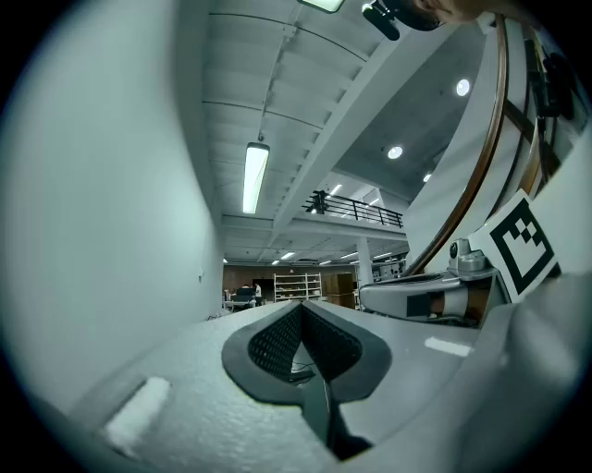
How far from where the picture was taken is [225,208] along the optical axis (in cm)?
234.3

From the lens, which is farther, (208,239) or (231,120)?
(208,239)

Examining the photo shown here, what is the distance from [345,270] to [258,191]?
3.470m

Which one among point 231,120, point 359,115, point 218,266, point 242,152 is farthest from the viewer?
point 218,266

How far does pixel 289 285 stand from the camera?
3931 millimetres

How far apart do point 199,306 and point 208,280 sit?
493 millimetres

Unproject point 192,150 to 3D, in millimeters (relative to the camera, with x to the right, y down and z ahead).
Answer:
(-892, -706, 912)

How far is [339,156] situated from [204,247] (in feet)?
6.121

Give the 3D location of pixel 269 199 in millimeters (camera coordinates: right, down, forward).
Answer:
(-463, -558, 2210)

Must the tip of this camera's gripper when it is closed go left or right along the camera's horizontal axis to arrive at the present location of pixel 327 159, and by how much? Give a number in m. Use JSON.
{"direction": "right", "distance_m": 0.279}

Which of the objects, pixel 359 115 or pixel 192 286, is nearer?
pixel 359 115

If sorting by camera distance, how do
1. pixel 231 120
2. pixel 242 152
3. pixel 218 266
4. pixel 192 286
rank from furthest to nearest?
pixel 218 266
pixel 242 152
pixel 192 286
pixel 231 120

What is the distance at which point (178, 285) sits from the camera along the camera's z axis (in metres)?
0.891

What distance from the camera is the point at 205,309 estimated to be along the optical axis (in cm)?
151.1

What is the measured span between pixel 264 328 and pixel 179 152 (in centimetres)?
122.3

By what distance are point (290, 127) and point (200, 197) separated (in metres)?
1.169

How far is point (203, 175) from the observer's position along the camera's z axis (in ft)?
4.273

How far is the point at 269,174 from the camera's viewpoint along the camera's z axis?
1703mm

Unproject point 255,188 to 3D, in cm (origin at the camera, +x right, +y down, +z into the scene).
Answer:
(-45.3, -47.6, 142.1)

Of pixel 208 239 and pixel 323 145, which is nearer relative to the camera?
pixel 323 145

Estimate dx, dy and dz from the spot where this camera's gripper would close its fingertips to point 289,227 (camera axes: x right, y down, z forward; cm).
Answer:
(-16.3, -15.8, 254.3)

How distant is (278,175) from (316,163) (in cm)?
62.5

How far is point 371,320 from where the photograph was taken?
6.6 cm

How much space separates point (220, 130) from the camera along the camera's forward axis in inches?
42.12

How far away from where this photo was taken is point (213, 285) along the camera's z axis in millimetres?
1955

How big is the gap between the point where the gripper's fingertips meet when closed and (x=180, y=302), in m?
1.356

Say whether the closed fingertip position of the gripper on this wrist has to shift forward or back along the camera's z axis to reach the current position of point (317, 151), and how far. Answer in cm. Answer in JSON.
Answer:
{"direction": "forward", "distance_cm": 109.6}
